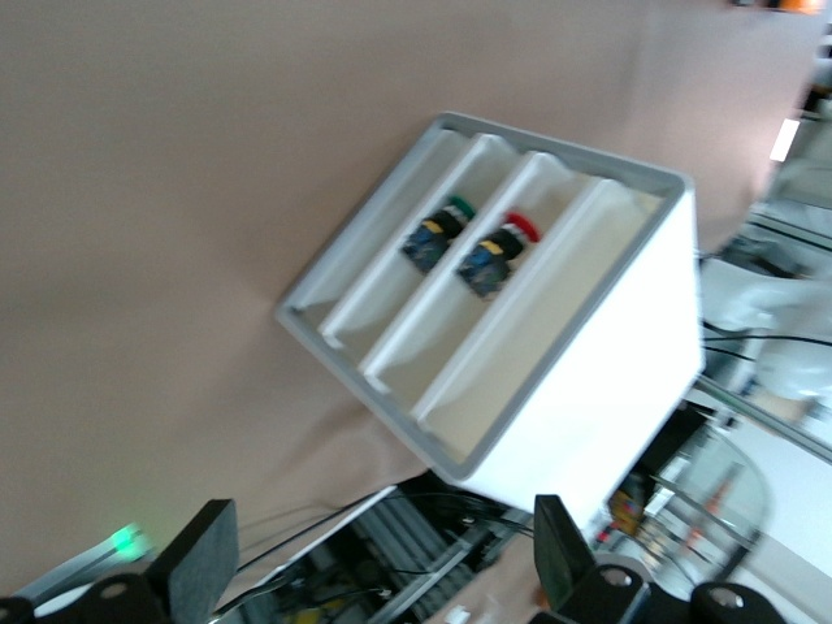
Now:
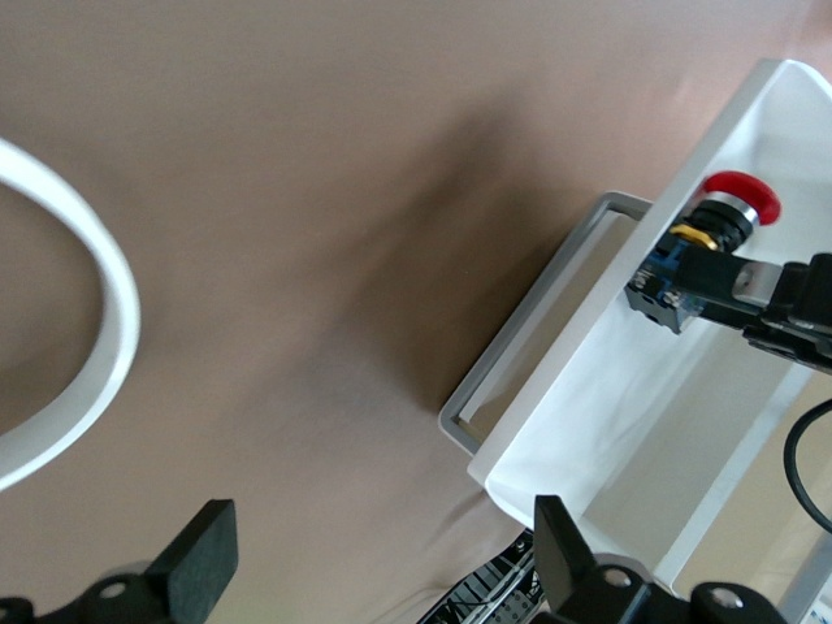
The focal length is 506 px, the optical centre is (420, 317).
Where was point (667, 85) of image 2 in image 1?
[491, 20]
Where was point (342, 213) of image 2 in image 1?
[122, 78]
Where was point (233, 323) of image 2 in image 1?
[21, 157]
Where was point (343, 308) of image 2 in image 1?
[142, 170]
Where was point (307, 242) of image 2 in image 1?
[88, 97]
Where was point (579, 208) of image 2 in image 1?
[408, 126]
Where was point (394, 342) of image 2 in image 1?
[208, 217]
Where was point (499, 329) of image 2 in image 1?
[336, 232]
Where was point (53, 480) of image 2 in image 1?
out of view
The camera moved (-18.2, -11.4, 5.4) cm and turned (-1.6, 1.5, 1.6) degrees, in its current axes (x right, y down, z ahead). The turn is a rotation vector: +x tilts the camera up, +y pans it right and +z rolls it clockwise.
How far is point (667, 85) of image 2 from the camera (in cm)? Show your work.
In image 1: (491, 20)
Lens distortion: small
With the camera's turn undone = (491, 20) rotated by (1.6, -1.5, -1.6) degrees = (470, 0)
Shift in x = 470 - 667 = -197 px
Pixels from centre = 470 - 420 = 50 px
Depth = (focal length * move right - pixels from centre * move ahead) / shift = (506 * (-18.2) - 50 * 5.4) / (-197) = (-9209.2 - 270) / (-197) = -9479.2 / (-197) = 48.1 cm
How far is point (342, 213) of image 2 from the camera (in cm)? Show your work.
In image 1: (122, 78)
Lens distortion: small
With the camera's turn undone = (122, 78) rotated by (1.6, -1.5, -1.6) degrees = (93, 65)
Shift in x = 93 - 342 = -249 px
Pixels from centre = 93 - 420 = -327 px
Depth = (focal length * move right - pixels from centre * move ahead) / shift = (506 * (-18.2) - (-327) * 5.4) / (-249) = (-9209.2 - (-1765.8)) / (-249) = -7443.4 / (-249) = 29.9 cm
